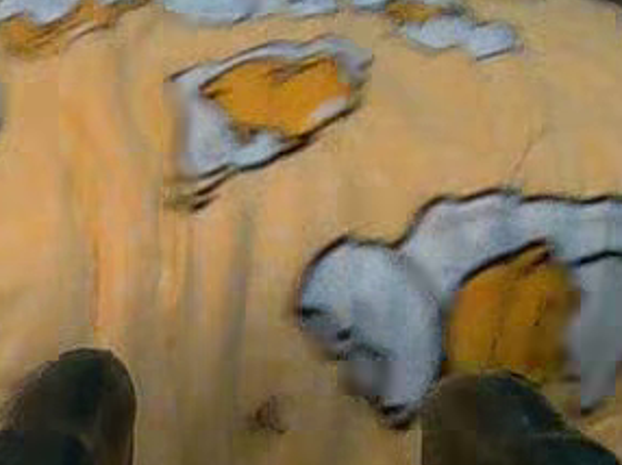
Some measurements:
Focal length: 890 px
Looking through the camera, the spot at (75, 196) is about 49.3 cm away.
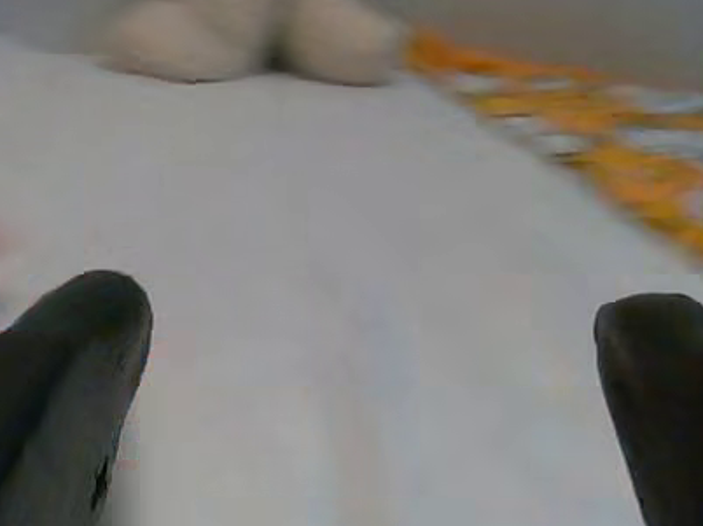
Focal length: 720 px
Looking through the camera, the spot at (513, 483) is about 37.4 cm away.
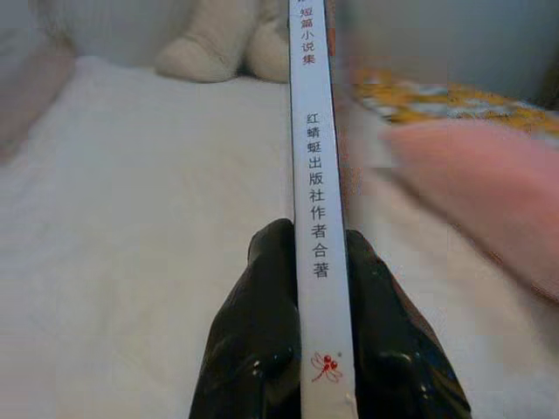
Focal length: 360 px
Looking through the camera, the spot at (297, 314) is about 6.4 cm away.
